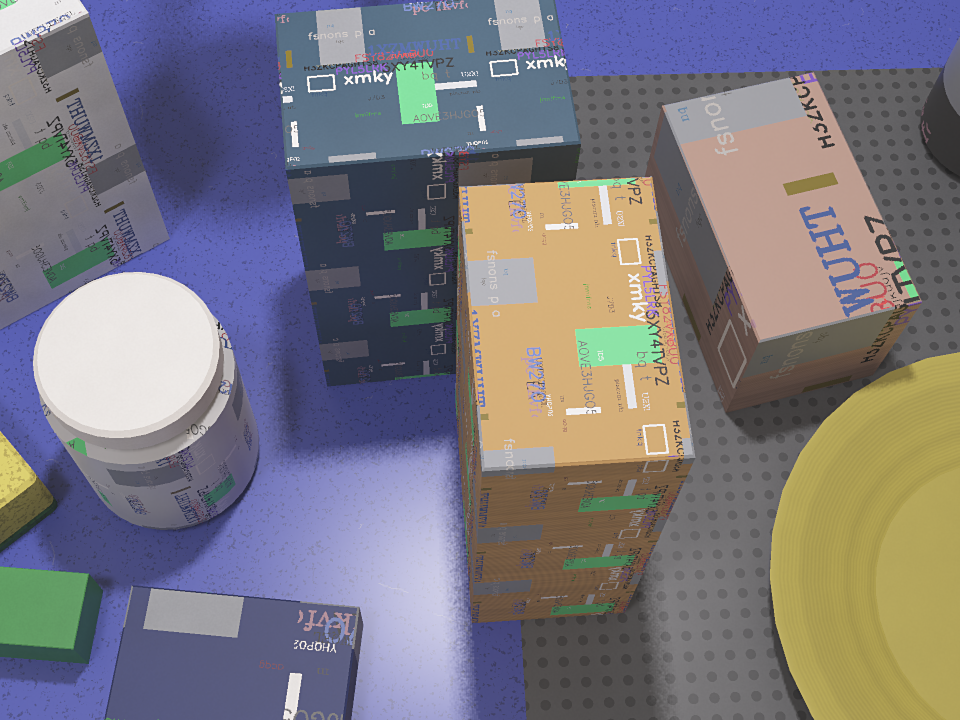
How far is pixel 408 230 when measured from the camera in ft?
1.583

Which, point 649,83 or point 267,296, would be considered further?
point 649,83

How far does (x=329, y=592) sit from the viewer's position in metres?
0.555

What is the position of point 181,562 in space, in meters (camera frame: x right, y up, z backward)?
(-0.123, -0.083, -0.559)

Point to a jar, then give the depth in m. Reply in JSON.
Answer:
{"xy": [147, 399], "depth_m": 0.480}

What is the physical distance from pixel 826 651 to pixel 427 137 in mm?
259

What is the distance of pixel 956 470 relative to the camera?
1.901 feet

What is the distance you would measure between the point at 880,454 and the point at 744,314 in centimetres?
9.4

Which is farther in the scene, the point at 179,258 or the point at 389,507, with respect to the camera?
the point at 179,258

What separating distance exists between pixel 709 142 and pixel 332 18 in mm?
181

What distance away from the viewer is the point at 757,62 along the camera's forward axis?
2.216 feet

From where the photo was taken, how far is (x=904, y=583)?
55.7 cm

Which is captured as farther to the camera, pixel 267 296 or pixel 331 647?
pixel 267 296

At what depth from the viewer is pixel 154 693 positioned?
50.7 cm

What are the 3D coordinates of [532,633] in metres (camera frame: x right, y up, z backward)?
(0.021, -0.111, -0.549)

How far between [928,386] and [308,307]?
274 mm

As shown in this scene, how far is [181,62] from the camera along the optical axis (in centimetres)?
66.7

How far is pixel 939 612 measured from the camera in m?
0.553
